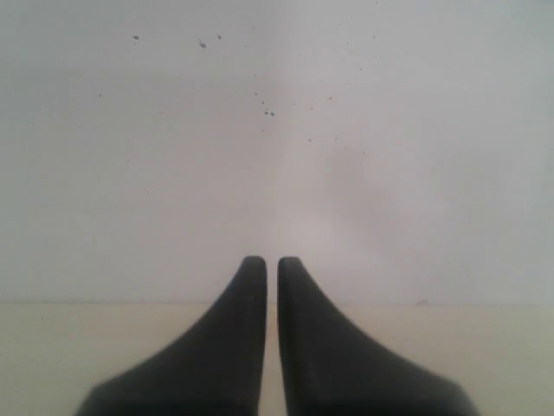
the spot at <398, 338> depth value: 0.657 meters
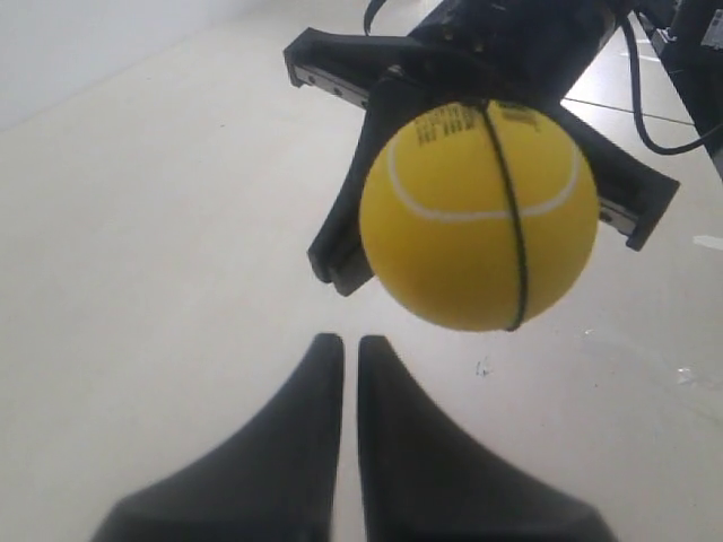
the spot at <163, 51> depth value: 0.736 meters
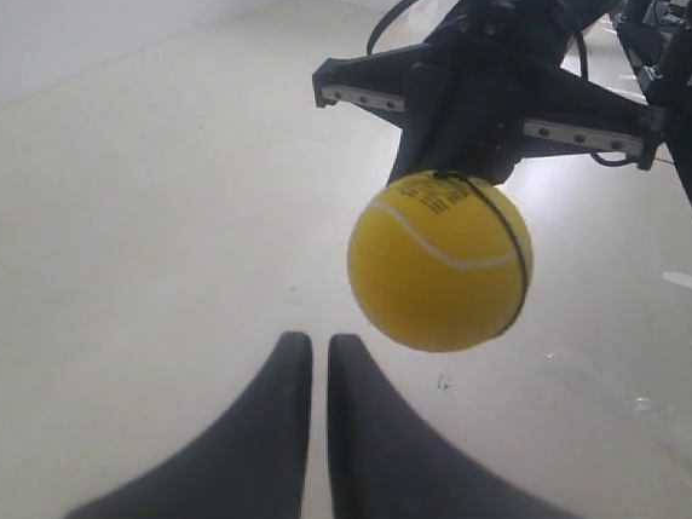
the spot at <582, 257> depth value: 0.535 meters
